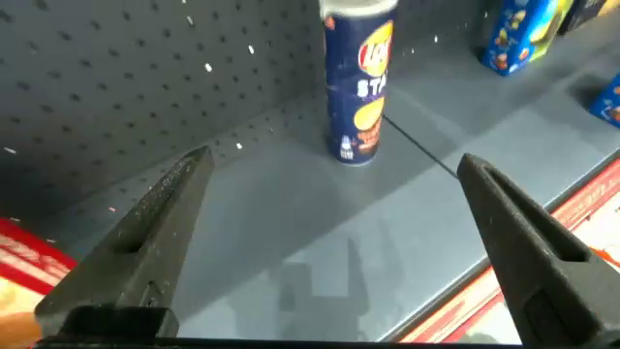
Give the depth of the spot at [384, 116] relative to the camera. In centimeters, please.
43.2 centimetres

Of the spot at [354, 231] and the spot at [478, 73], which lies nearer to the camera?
the spot at [354, 231]

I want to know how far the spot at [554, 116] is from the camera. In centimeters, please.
42.9 centimetres

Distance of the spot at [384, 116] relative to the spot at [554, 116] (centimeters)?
23.5 centimetres

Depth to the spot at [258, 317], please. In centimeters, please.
29.8 centimetres

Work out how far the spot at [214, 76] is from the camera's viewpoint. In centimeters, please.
32.5 centimetres

